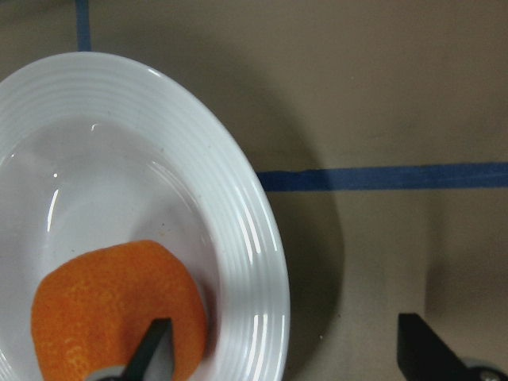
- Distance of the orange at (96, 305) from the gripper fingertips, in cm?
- 7.6 cm
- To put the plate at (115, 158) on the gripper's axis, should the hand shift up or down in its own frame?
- Up
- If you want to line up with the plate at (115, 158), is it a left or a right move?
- Left
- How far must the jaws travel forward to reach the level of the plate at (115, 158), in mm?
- 37 mm
